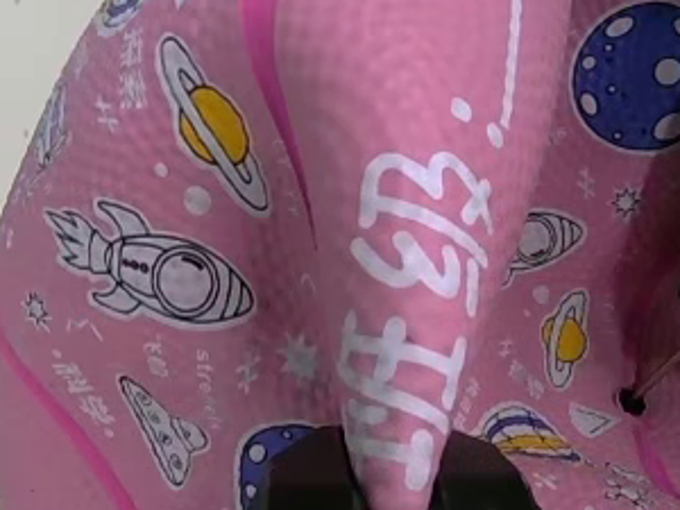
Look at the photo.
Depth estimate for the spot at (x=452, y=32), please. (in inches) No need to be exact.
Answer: 3 inches
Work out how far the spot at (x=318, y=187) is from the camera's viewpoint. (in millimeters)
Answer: 82 millimeters
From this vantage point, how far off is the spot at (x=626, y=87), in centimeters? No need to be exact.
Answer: 15 centimeters
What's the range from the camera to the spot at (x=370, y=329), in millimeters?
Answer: 72 millimeters
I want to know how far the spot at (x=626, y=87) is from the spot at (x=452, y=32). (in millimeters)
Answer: 79 millimeters
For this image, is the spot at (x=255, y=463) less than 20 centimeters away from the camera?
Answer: Yes
